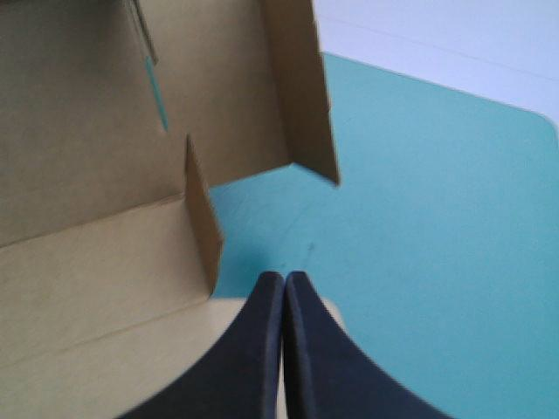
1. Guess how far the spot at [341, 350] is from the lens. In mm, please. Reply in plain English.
It's 80 millimetres away.
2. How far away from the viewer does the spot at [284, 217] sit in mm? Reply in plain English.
Roughly 462 millimetres from the viewpoint.
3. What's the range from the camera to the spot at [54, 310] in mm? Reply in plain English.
Close to 363 millimetres.
